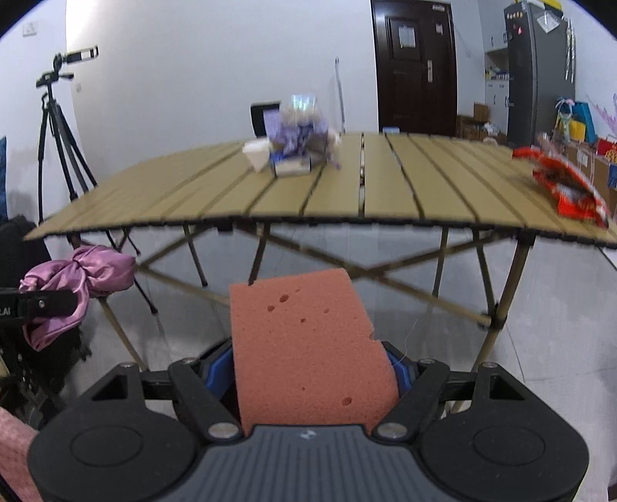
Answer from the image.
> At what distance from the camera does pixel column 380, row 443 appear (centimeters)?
Somewhere near 5cm.
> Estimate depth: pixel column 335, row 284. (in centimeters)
Its depth is about 14cm.
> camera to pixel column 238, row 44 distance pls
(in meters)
Somewhere near 1.42m.
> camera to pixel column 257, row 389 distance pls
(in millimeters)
Looks like 101mm.
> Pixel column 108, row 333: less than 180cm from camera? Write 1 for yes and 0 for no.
1
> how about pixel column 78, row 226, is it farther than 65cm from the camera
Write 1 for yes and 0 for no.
0
